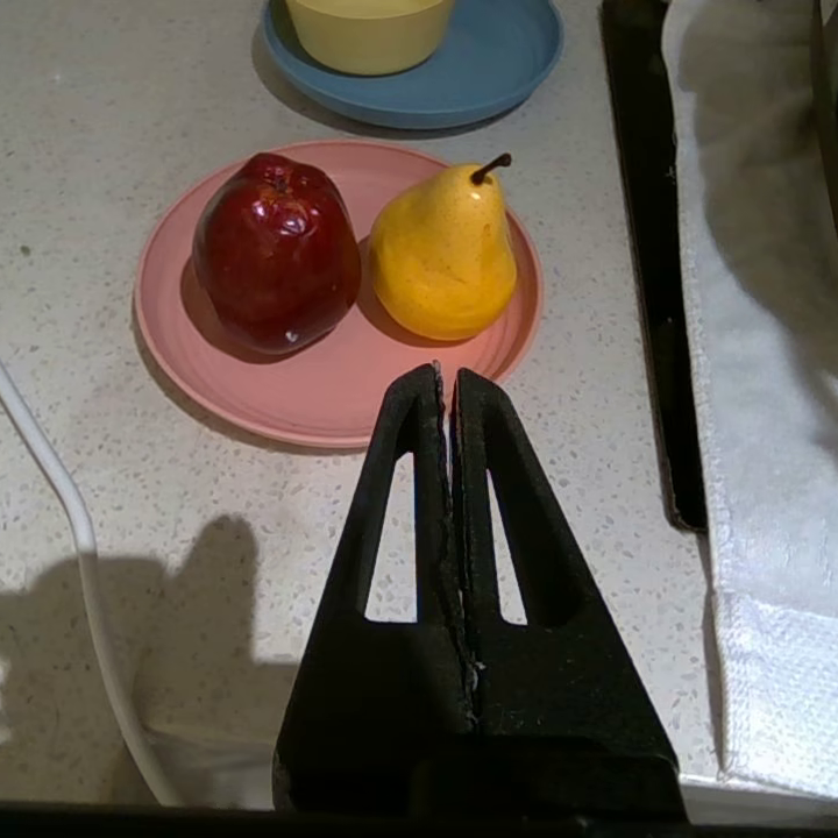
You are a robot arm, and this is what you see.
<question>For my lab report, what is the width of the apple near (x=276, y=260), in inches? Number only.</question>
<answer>2.7</answer>
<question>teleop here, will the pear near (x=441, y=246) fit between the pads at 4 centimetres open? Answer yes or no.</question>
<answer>no</answer>
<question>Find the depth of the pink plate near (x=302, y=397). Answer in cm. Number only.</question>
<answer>34.1</answer>
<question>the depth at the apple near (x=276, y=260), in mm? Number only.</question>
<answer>309</answer>
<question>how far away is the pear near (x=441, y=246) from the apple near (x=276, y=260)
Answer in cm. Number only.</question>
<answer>7.0</answer>
